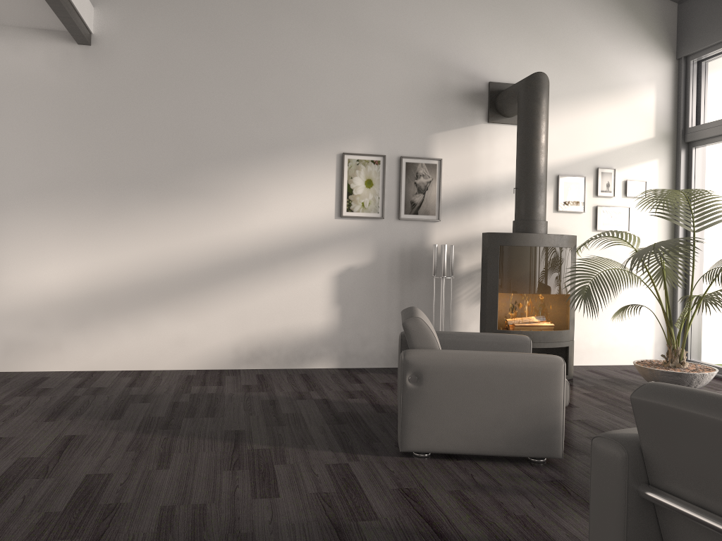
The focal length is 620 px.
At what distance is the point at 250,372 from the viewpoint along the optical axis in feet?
17.2

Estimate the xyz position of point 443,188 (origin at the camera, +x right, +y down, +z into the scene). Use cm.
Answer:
(77, -54, 578)

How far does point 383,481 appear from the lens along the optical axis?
2846mm

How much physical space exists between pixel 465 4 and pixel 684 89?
2.38 m

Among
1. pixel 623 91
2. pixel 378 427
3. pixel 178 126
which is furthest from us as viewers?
pixel 623 91

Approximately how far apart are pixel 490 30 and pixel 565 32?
0.78 m

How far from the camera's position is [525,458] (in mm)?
3230

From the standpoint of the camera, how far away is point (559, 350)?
5537mm

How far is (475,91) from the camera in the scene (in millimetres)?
5848

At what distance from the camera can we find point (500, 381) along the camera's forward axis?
124 inches

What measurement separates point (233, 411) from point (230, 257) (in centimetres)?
172

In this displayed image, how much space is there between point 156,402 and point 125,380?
30.9 inches

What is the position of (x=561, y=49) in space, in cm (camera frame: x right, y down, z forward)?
(194, -190, 603)

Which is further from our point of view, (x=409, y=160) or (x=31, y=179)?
(x=409, y=160)

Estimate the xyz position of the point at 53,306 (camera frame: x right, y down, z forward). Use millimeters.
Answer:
(-2509, 487, 5094)

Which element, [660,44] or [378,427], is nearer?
[378,427]

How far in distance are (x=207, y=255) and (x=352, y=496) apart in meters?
3.13

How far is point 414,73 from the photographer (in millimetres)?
5729

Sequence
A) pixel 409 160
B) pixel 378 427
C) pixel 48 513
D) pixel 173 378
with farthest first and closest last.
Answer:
pixel 409 160
pixel 173 378
pixel 378 427
pixel 48 513

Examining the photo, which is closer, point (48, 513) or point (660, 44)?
point (48, 513)

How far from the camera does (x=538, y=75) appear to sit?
5.27 metres

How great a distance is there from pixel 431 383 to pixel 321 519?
96 cm

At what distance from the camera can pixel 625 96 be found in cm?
617
